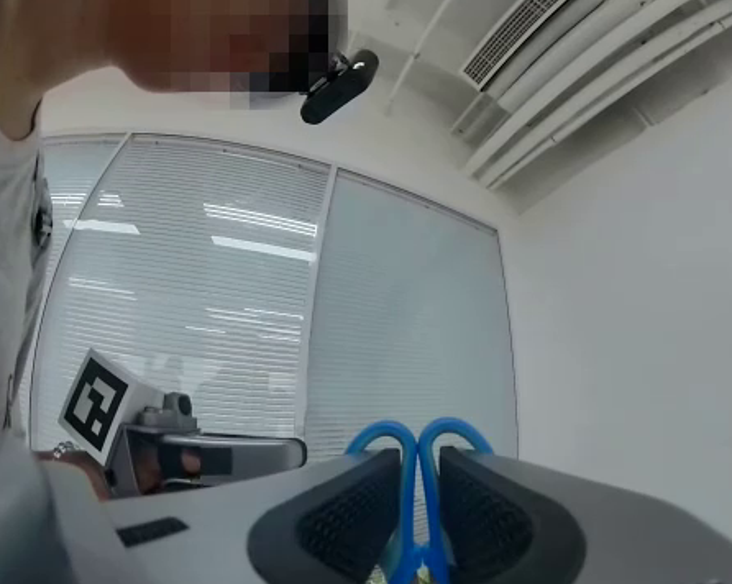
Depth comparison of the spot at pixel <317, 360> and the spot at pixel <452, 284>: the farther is the spot at pixel <452, 284>.
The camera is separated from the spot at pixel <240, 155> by 112.4 centimeters.
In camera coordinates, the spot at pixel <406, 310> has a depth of 110.7 centimeters.
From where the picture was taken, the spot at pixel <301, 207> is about 112.1 centimeters away.
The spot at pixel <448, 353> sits 110.3 centimeters from the camera.
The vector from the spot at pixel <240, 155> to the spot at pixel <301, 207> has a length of 42.7 centimeters.
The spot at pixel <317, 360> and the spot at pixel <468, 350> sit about 73.3 centimeters from each other.
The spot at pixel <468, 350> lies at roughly 114.6 centimeters from the camera.
